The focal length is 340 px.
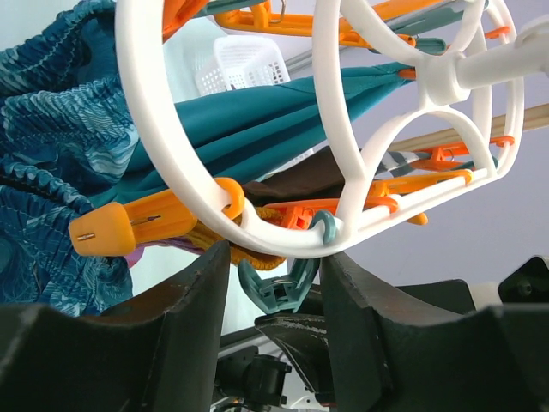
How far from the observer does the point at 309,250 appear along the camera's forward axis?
12.0 cm

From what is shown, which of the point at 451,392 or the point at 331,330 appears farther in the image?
the point at 331,330

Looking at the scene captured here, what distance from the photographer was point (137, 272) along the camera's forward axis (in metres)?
0.511

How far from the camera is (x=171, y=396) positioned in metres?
0.074

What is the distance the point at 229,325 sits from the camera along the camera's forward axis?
2.148ft

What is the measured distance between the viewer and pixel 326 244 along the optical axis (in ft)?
0.402

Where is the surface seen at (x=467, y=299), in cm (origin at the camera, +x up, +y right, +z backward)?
(-5.9, 12.5, -21.9)

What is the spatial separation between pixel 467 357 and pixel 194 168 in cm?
7.4

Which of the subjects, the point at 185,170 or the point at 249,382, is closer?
the point at 185,170

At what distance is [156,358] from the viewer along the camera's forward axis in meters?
0.062

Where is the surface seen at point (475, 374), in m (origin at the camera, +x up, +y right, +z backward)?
(-0.020, 0.023, -0.039)

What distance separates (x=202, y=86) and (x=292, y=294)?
0.635m

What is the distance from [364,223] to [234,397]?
0.561 meters

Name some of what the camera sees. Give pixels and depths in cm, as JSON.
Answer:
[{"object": "grey-teal clip", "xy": [287, 287], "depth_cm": 13.5}]

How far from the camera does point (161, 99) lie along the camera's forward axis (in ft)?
0.279

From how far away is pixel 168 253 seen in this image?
56.2 centimetres

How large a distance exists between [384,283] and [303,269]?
43 millimetres

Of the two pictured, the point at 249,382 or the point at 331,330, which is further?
the point at 249,382
